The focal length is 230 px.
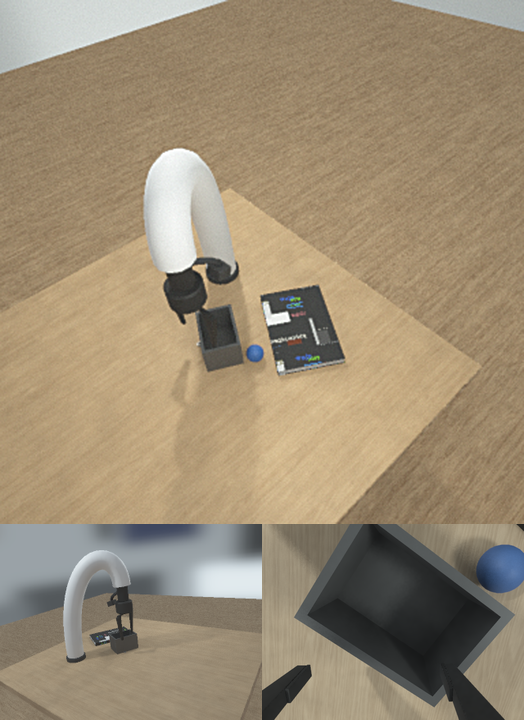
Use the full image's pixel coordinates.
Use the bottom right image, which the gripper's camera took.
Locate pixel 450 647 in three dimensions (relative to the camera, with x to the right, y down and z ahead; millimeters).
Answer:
(47, 21, 184)

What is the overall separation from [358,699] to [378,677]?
35 millimetres

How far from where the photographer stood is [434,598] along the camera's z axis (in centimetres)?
21.5

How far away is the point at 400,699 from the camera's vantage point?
248 millimetres

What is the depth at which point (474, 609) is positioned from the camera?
187 millimetres

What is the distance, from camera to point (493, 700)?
0.24m

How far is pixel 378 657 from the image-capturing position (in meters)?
0.16

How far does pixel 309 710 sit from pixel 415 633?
150 millimetres

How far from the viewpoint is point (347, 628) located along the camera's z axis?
0.17m

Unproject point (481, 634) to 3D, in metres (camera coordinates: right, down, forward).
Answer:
(0.060, 0.008, 0.153)

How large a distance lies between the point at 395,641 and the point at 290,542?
0.13 meters

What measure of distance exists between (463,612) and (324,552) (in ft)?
0.46

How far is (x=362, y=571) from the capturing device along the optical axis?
21.1 cm

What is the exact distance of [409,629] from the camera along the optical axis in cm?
22.4
